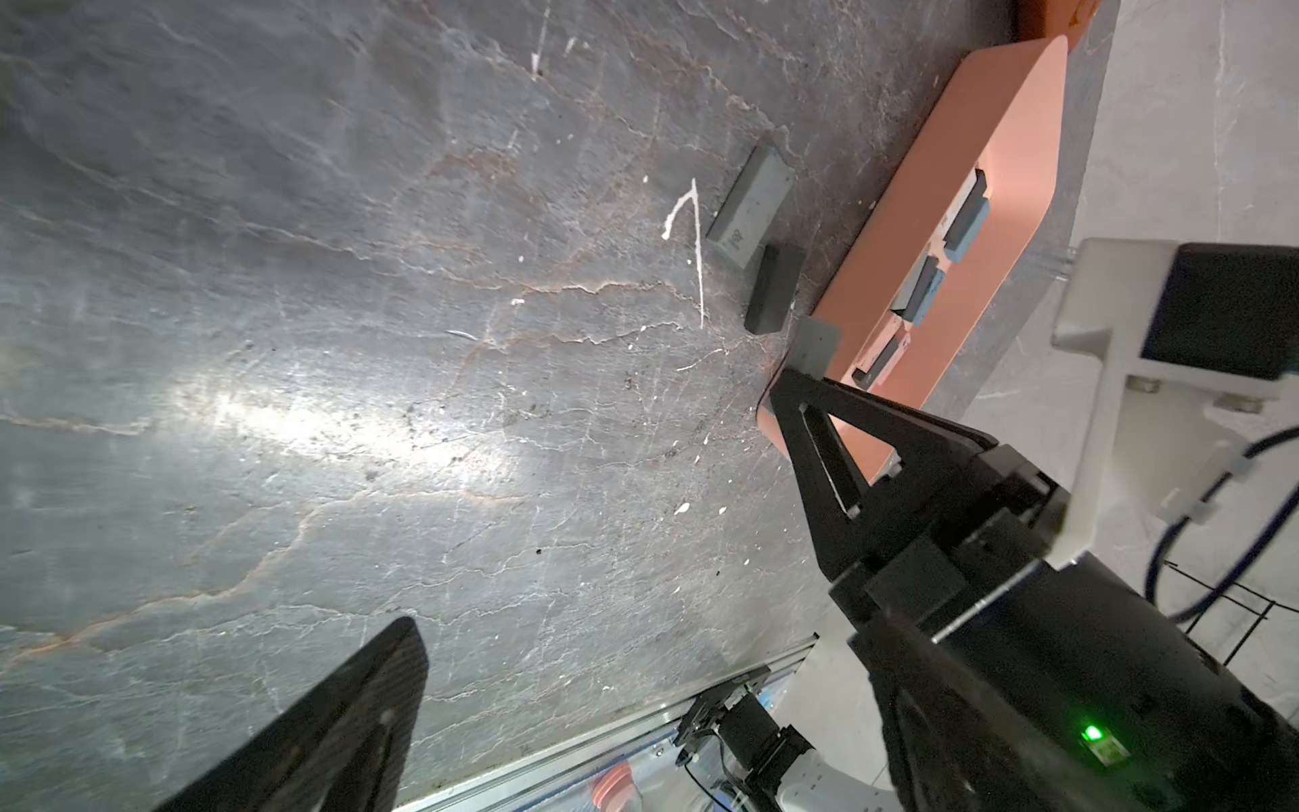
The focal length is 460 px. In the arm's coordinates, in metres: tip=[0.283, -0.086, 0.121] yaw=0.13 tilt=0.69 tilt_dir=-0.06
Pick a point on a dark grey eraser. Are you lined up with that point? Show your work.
Dark grey eraser: at (764, 181)
Where the gripper would land if it went straight down: (461, 401)
Offset right in the picture ≈ 0.140 m
Offset up in the picture ≈ 0.055 m
Picture right, in the arm's axes = (cos(yaw), sin(yaw)) = (cos(0.13), sin(0.13)) = (0.992, 0.130)
Picture up, in the arm's axes = (-sin(yaw), cos(yaw)) = (-0.130, 0.992)
Move = offset right × picture right + offset up × picture up = 0.140 × (0.992, 0.130) + 0.055 × (-0.130, 0.992) = (0.132, 0.073) m
Goal = tip + move = (0.283, -0.086) + (0.132, 0.073) = (0.415, -0.013) m
Length of the move = √(0.132² + 0.073²) = 0.151 m
Lined up (within 0.02 m)? 0.151 ≥ 0.02, so no
